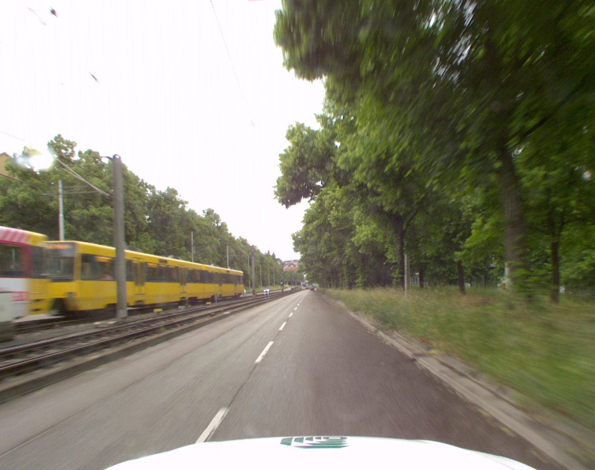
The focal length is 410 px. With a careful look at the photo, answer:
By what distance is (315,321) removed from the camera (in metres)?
16.6

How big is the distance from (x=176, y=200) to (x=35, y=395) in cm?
6120

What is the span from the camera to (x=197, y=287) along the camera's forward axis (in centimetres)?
3347

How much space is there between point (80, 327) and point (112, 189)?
19.9 feet

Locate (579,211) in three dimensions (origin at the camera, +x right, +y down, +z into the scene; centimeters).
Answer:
(1177, -92, 1686)

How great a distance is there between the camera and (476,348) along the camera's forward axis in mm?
6052

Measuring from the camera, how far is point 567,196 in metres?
16.0

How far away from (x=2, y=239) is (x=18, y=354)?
21.0 ft

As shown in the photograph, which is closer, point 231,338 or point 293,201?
point 231,338

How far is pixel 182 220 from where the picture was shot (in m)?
70.0

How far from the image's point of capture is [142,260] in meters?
23.8

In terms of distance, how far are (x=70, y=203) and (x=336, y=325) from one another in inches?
1390

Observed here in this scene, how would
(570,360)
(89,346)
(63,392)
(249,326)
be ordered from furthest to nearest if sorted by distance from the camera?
(249,326) → (89,346) → (63,392) → (570,360)

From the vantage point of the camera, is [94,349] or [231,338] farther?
[231,338]

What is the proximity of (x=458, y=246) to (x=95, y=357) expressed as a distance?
70.4 feet

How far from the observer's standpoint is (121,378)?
6545 mm

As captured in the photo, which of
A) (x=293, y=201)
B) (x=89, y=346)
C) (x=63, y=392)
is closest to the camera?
(x=63, y=392)

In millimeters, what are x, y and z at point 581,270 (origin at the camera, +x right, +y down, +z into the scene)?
(18524, 2346, 25951)

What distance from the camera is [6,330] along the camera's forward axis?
11284mm

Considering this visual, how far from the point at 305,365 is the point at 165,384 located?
253cm

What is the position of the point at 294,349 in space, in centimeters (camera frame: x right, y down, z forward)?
(-7, 267, 937)

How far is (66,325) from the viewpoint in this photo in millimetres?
16683

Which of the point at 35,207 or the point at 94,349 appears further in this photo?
the point at 35,207
